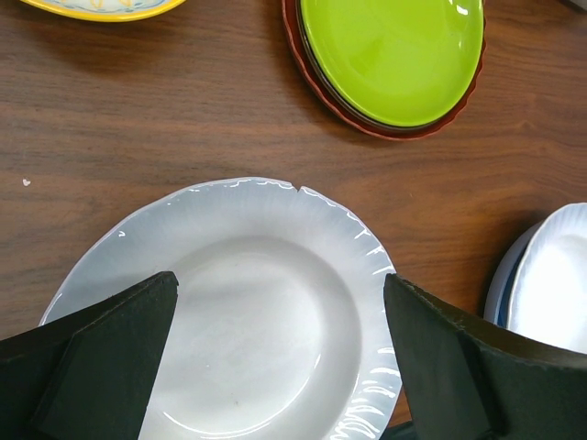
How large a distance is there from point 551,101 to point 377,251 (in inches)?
10.72

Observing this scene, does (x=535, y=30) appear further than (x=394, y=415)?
Yes

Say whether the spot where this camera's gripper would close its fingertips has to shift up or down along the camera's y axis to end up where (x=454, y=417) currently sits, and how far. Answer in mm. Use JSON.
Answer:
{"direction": "down", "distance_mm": 22}

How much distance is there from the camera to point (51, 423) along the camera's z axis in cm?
7.3

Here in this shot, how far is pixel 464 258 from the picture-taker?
0.309 m

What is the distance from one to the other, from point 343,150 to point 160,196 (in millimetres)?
127

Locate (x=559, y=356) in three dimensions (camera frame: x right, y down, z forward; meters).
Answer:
(0.049, 0.025, 0.067)

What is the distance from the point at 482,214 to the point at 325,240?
0.181 m

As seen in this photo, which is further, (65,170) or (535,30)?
(535,30)

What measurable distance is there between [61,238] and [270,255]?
0.371 ft

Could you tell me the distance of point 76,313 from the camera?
97mm

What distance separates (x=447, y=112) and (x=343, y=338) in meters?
0.178

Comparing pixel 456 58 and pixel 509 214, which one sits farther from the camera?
pixel 509 214

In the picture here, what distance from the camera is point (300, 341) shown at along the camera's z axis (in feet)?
0.782

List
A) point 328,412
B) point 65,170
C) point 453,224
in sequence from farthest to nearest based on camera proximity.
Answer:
point 453,224, point 328,412, point 65,170

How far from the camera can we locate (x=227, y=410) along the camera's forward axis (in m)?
0.221

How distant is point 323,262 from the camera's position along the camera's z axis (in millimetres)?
217

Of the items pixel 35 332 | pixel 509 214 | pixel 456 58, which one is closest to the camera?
pixel 35 332

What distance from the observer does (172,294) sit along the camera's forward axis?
14.4cm

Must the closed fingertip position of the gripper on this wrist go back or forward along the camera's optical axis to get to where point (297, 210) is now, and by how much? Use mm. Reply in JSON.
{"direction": "forward", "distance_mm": 51}

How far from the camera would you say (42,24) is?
17.9 cm

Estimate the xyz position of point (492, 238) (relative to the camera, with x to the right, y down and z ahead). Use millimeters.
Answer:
(174, 14, 321)

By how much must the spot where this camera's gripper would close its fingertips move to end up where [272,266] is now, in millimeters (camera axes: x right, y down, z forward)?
(-9, 3, 78)

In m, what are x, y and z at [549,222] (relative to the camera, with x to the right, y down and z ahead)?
(0.206, -0.001, 0.292)

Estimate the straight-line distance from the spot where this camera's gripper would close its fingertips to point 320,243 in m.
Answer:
0.067

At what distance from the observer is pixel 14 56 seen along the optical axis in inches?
6.90

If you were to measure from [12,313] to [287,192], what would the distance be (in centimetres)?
15.4
